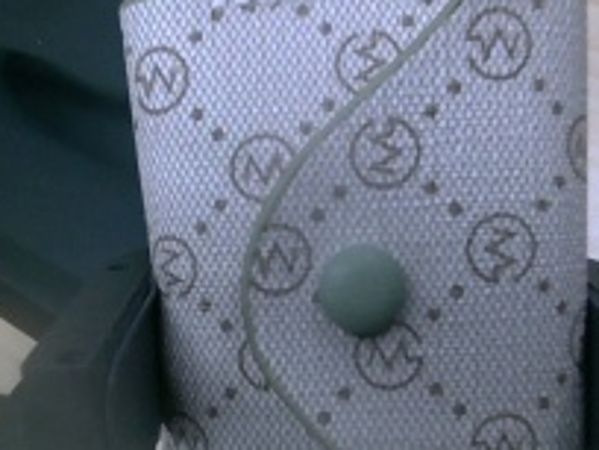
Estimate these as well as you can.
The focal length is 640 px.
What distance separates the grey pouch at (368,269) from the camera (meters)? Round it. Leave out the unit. 0.07
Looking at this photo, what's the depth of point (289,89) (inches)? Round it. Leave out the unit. 3
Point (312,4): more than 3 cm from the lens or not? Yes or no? Yes.
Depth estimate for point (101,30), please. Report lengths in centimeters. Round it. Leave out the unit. 27
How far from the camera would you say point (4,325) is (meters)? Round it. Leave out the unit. 0.26
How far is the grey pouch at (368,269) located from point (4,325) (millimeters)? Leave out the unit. 231
